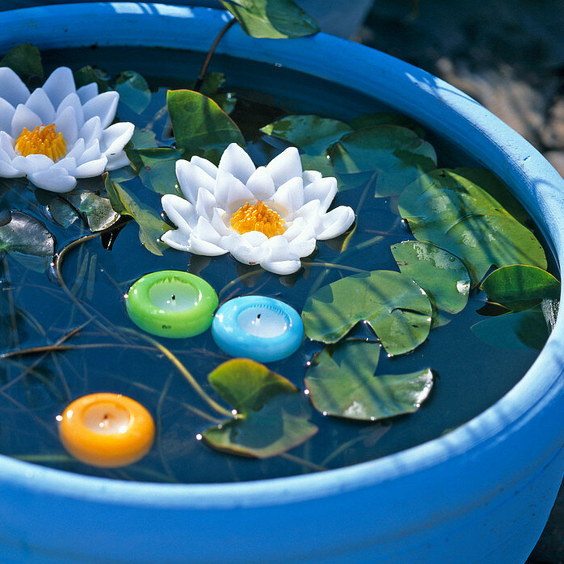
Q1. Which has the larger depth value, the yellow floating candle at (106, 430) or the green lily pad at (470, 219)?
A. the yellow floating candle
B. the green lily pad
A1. B. the green lily pad

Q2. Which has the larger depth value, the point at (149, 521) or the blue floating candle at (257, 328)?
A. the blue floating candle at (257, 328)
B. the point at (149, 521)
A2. A. the blue floating candle at (257, 328)

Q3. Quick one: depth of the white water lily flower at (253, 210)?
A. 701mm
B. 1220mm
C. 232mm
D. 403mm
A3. A. 701mm

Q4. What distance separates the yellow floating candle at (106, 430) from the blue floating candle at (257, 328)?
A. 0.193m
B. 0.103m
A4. B. 0.103m

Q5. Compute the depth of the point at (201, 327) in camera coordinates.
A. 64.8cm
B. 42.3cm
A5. A. 64.8cm

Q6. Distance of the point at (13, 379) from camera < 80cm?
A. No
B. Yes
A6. B. Yes

